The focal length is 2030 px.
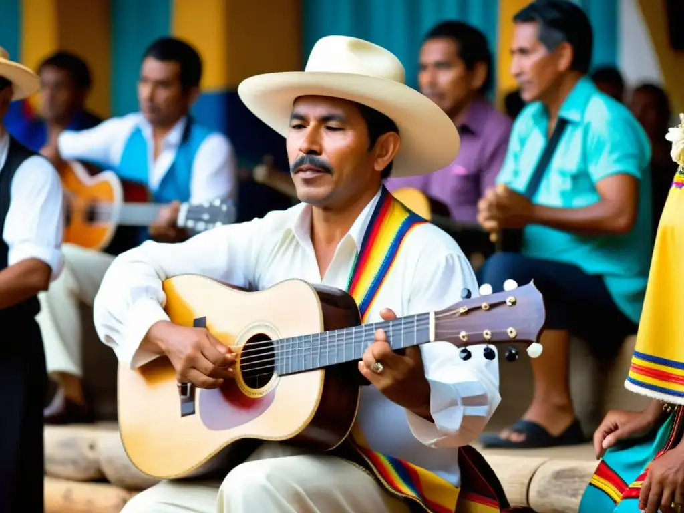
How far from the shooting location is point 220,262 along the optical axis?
618 centimetres

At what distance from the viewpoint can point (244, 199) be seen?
12.3 meters

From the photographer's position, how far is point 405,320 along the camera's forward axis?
4725mm

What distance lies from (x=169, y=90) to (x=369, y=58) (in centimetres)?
479

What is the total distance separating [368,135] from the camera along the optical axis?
582cm

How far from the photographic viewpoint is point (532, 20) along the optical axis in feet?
27.8

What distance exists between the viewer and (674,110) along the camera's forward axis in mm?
10730

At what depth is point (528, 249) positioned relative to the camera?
26.5 ft

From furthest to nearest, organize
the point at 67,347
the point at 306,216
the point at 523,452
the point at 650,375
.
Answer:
the point at 67,347 > the point at 523,452 > the point at 306,216 > the point at 650,375

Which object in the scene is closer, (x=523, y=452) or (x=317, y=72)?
(x=317, y=72)

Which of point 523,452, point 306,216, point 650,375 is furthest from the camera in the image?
point 523,452

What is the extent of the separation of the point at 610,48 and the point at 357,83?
5.59 m

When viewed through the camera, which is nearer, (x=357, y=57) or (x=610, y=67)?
(x=357, y=57)

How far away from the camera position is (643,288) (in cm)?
782

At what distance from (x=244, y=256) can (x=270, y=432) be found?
107cm

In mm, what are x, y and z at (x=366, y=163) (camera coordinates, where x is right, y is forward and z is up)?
(70, 5806, 264)

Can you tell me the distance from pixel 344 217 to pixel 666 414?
1200 mm

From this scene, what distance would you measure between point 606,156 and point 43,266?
2231mm

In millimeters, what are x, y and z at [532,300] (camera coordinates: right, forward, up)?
(421, 4504, -98)

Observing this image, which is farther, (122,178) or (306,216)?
(122,178)

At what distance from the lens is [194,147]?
1034cm

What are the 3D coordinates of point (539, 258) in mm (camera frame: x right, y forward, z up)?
(741, 7632, -9)

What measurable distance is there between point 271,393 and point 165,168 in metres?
5.25
